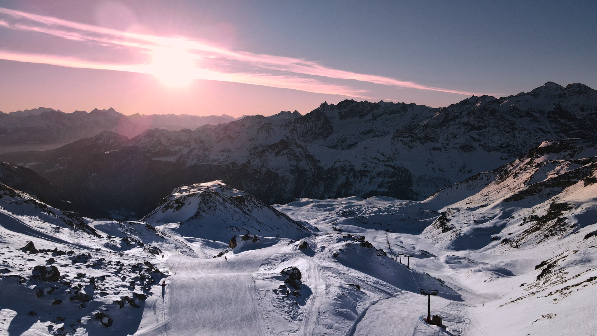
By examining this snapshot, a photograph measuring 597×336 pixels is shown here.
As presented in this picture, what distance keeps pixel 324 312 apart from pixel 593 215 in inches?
3170

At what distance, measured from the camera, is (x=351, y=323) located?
3100 centimetres

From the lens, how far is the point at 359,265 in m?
55.6

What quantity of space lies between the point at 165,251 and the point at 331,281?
36030mm

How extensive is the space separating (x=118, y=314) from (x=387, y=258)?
44681 mm

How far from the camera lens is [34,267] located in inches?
1094

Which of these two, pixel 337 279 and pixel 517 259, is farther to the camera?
pixel 517 259

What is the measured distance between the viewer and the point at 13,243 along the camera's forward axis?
33.1 m

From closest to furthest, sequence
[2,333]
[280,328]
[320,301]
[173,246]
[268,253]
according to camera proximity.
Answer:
1. [2,333]
2. [280,328]
3. [320,301]
4. [268,253]
5. [173,246]

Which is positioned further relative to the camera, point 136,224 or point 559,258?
point 136,224

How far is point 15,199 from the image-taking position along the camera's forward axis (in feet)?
171

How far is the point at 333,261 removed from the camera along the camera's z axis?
55938 millimetres

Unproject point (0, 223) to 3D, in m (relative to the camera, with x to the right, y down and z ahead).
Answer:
(-33.94, 6.31, 38.81)

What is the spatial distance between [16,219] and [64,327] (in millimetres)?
27668

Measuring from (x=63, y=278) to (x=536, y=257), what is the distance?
8468 cm

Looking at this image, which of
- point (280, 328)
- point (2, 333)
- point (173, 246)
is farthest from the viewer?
point (173, 246)

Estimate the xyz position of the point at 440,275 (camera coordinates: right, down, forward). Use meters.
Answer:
(30.19, 22.70, 72.25)

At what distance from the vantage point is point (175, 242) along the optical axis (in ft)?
252

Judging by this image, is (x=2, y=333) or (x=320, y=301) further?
(x=320, y=301)

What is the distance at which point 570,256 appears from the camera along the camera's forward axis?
148ft

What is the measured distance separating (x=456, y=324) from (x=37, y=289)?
118 feet

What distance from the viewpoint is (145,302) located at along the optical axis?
2944cm

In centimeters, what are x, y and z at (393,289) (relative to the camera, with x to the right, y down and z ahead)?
(1273, 1631, 4578)
